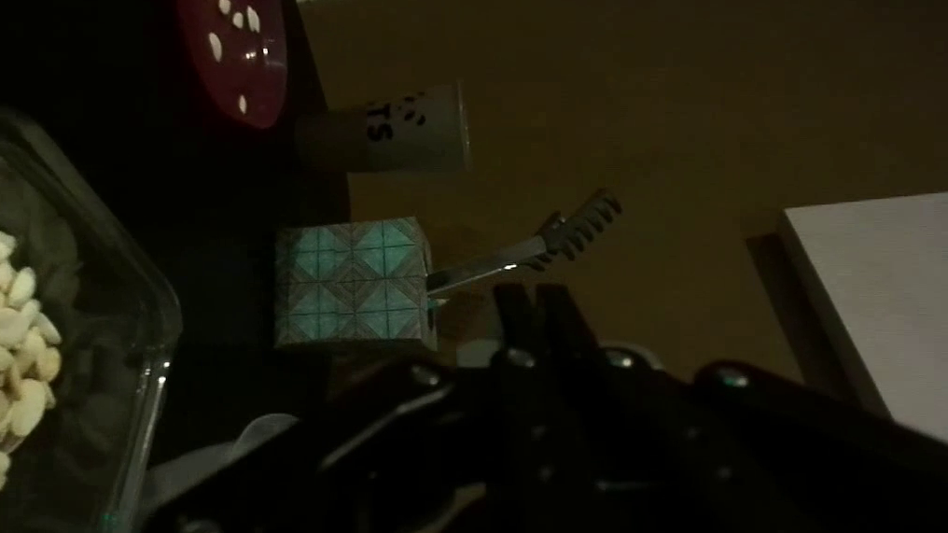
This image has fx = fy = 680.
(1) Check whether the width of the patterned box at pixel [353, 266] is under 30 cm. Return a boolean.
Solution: True
